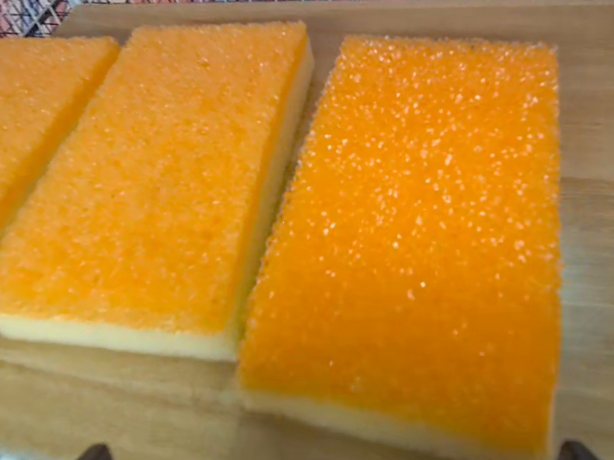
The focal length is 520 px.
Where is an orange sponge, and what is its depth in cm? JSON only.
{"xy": [405, 313], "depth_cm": 11.1}
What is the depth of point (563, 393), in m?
0.116
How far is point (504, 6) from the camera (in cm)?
21.3
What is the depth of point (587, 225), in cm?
14.2
